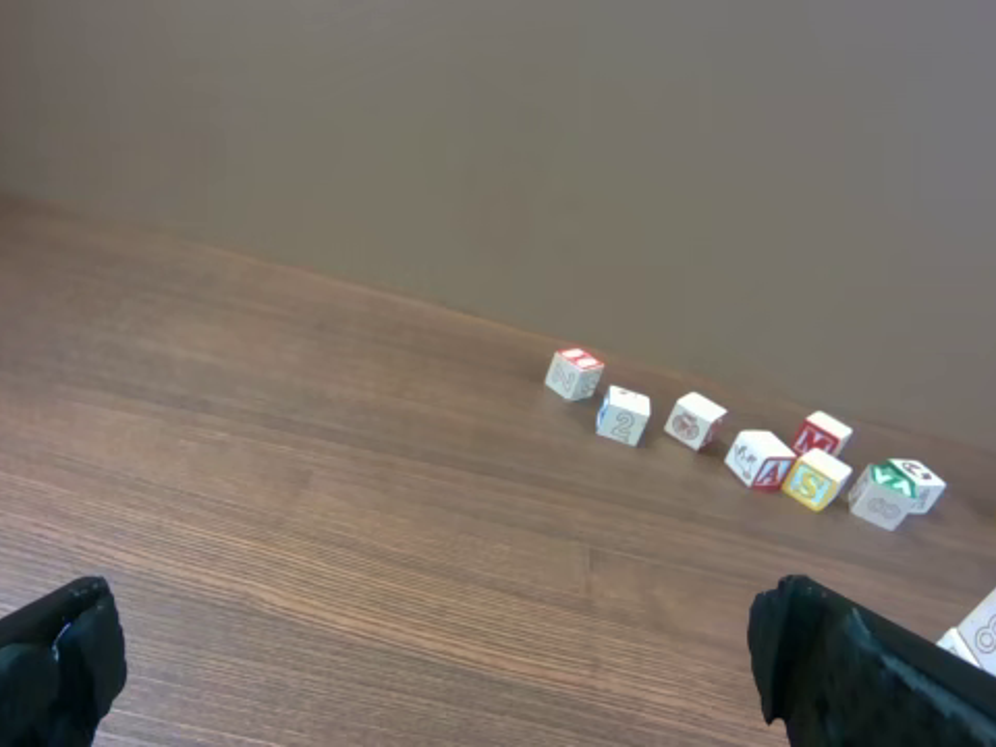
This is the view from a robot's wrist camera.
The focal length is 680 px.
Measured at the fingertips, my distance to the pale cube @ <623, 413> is 42cm.
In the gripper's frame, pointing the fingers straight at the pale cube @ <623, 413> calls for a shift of 13cm right and 17cm down.
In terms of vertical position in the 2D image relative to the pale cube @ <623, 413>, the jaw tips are further down.
